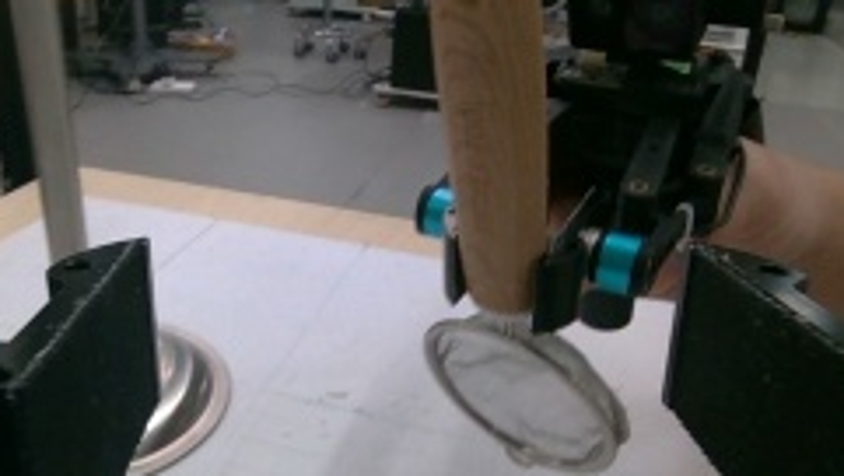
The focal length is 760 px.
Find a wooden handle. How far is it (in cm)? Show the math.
Position in the image: (502, 152)
Endpoints: (438, 76), (543, 68)
Span in pixels = √((543 - 438)² + (76 - 68)²) = 105 px
Real span ≈ 2.2 cm
Distance = focal length · real span / span in pixels = 760 · 2.2 / 105 = 15.9 cm
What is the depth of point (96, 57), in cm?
351.5
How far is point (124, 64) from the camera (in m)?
3.44
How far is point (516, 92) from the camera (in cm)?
16.2
